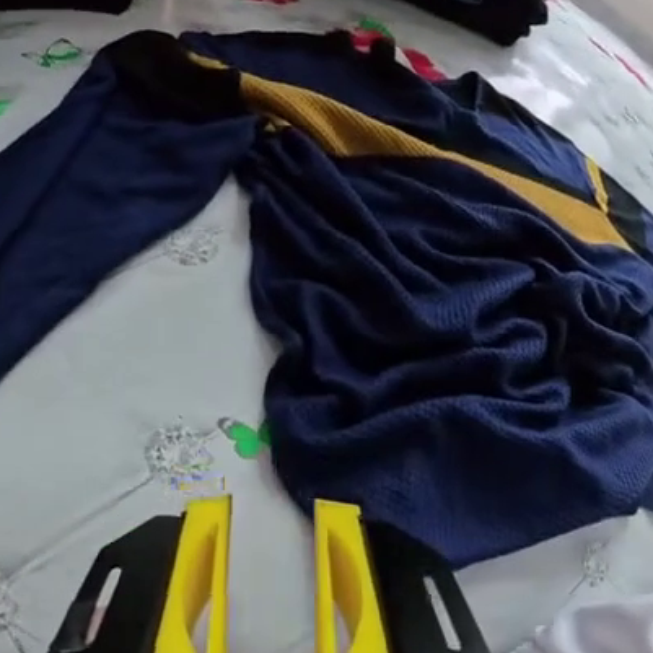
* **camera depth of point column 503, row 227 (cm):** 31.6
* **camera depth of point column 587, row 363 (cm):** 29.6
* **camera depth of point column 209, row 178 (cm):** 27.0
